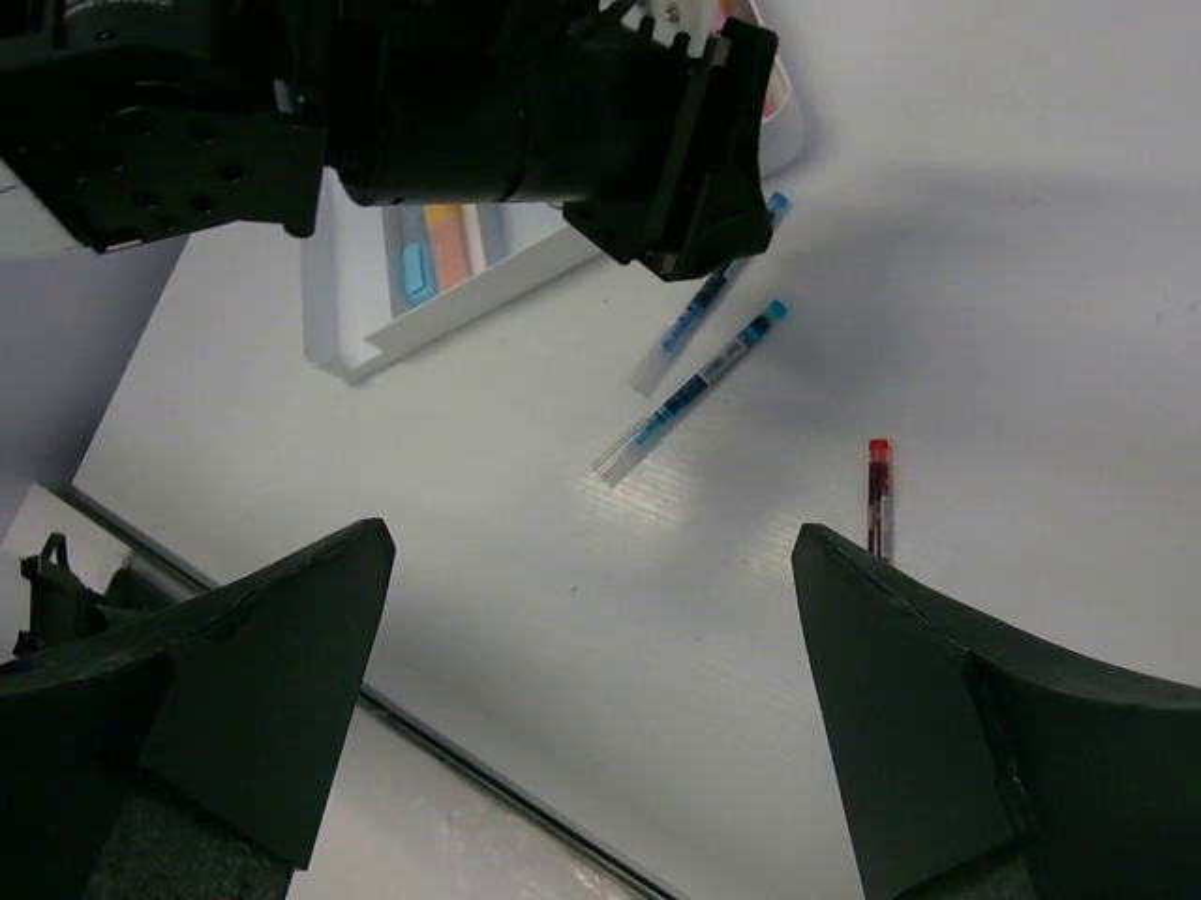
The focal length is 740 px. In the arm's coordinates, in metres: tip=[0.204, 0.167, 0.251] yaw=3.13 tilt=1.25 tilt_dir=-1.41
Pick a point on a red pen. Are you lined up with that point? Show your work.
Red pen: pixel (877, 450)
Where the gripper would land if lowered vertically: (840, 633)
Gap right in the image ≈ 0.027 m
Gap up in the image ≈ 0.084 m
Image right, in the arm's axes = (cos(yaw), sin(yaw)) = (cos(3.13), sin(3.13)) = (-1.000, 0.012)
Image up, in the arm's axes = (-sin(yaw), cos(yaw)) = (-0.012, -1.000)
Move = gap right × image right + gap up × image up = 0.027 × (-1.000, 0.012) + 0.084 × (-0.012, -1.000) = (-0.028, -0.084) m
Goal = tip + move = (0.204, 0.167) + (-0.028, -0.084) = (0.176, 0.083) m
Distance to move = √((-0.028)² + (-0.084)²) = 0.089 m
Lined up (within 0.02 m)? 0.089 ≥ 0.02, so no
